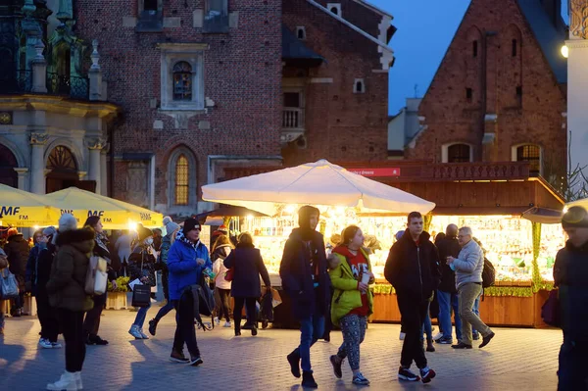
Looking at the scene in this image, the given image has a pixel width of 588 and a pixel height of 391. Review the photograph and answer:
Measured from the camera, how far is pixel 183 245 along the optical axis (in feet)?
47.4

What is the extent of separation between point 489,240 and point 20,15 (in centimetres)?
2110

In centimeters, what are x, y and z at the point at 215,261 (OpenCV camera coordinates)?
(-141, 118, 2155)

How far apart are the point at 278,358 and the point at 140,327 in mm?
3279

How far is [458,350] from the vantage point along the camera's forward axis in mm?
17016

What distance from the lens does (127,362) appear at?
1464 cm

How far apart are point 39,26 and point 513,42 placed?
2027cm

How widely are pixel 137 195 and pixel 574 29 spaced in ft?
49.8

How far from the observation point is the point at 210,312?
574 inches

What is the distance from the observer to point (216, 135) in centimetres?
3931

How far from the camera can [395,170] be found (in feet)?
81.9

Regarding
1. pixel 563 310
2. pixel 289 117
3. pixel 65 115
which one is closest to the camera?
pixel 563 310

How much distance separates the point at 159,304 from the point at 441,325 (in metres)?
11.2

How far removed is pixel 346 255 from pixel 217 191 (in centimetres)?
580

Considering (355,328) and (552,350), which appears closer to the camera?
(355,328)

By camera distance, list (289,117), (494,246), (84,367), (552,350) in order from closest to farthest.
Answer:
(84,367) → (552,350) → (494,246) → (289,117)

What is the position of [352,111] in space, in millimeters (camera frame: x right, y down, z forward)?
(2168, -3133, 44688)

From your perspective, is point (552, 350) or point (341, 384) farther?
point (552, 350)

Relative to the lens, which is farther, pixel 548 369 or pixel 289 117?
pixel 289 117

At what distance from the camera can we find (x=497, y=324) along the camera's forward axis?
2197 centimetres

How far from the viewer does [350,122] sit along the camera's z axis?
44.6 metres

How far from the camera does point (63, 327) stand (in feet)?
38.7

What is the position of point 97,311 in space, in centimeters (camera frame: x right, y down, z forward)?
(-273, 160, 1667)
